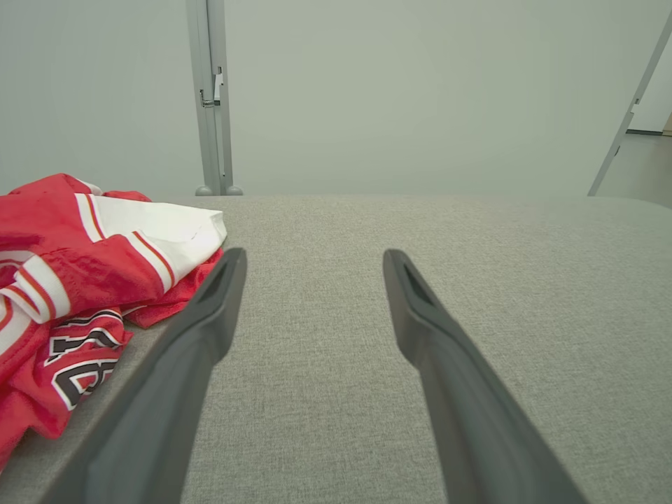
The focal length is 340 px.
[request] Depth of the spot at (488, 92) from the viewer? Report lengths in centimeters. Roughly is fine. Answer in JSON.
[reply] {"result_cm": 73}
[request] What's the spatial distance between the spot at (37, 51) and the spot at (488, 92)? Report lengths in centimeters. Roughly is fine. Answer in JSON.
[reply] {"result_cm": 86}
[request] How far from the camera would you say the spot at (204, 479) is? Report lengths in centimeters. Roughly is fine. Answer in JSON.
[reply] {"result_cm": 17}
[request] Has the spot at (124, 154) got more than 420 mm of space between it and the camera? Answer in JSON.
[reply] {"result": true}
